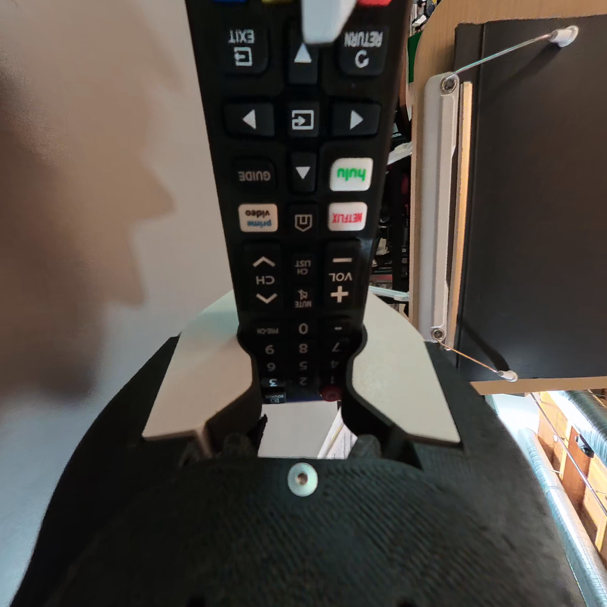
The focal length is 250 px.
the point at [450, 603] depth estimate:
3.7 cm
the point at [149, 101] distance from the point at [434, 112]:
19.0 cm
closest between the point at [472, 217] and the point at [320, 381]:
The point at [320, 381]
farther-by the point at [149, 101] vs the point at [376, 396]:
6.0 cm
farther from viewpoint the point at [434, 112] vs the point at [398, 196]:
The point at [398, 196]
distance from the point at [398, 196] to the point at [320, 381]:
184.9 cm
